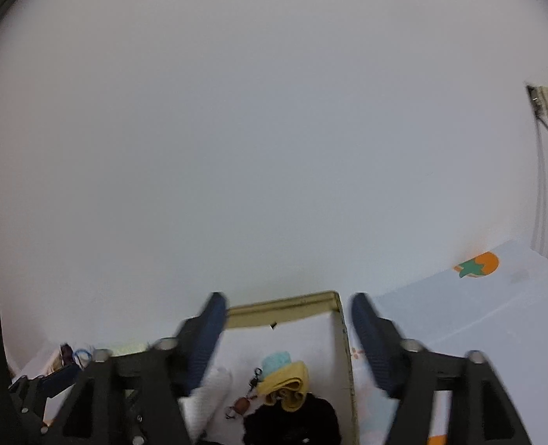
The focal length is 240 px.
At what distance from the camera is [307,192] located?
28.1 centimetres

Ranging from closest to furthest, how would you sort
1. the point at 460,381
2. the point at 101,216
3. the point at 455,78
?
the point at 460,381 → the point at 455,78 → the point at 101,216

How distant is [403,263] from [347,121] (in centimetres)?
21.5

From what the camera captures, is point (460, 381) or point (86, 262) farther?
point (86, 262)

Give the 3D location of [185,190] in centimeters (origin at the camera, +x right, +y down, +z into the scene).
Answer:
(-11.2, -4.1, 28.7)

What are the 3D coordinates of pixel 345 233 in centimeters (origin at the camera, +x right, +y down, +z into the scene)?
(9.3, 1.4, 30.0)

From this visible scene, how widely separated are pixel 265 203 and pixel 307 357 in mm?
188

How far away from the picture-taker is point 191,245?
0.315 meters

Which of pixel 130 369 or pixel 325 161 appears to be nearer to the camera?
pixel 130 369

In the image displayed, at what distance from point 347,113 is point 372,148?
2.03 inches

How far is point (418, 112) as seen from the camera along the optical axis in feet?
0.764

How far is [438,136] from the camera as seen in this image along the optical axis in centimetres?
24.2

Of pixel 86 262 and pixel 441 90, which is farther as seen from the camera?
pixel 86 262

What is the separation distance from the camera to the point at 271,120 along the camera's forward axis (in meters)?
0.252

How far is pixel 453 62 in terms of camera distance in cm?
19.6

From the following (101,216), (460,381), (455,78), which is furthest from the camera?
(101,216)

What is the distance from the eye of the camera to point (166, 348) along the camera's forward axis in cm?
7.3

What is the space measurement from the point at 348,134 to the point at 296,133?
6.0 centimetres

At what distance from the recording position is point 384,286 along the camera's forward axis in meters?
0.319

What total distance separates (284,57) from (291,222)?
0.662 ft

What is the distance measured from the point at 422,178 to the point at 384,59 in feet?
0.526

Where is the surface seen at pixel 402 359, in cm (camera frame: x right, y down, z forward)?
(4.6, 5.0, 6.7)

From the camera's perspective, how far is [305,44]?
0.701 feet
